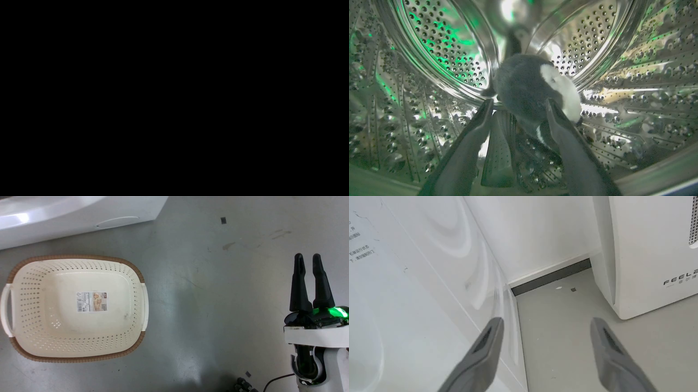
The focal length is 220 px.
Can you tell how far the white FEELBIRD appliance at column 682, row 233 is from the camera? Roughly is fine.
Looks like 0.44 m.
how far the white FEELBIRD appliance at column 682, row 233 from the washing machine at column 392, row 286
Roughly is fine.
The distance is about 0.53 m.
Report the depth value at the washing machine at column 392, row 286. Roughly is fine.
Its depth is about 0.27 m.
The surface at column 545, row 235 to the surface at column 395, row 258, how far? Roughly is fine.
My estimate is 0.60 m.
